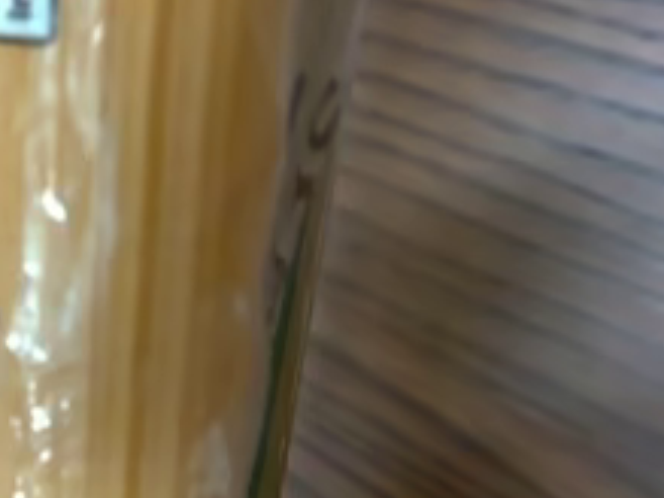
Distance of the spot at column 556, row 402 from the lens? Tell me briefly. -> Depth: 22.6 cm.
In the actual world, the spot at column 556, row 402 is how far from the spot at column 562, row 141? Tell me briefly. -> Around 5.5 cm, point to point.
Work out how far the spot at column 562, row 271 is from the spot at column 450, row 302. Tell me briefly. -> Estimated: 2.3 cm.
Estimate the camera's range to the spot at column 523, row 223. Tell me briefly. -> Estimated at 22.8 cm.
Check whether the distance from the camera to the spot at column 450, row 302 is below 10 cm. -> No
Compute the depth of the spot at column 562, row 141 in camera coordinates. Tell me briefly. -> Depth: 22.7 cm.
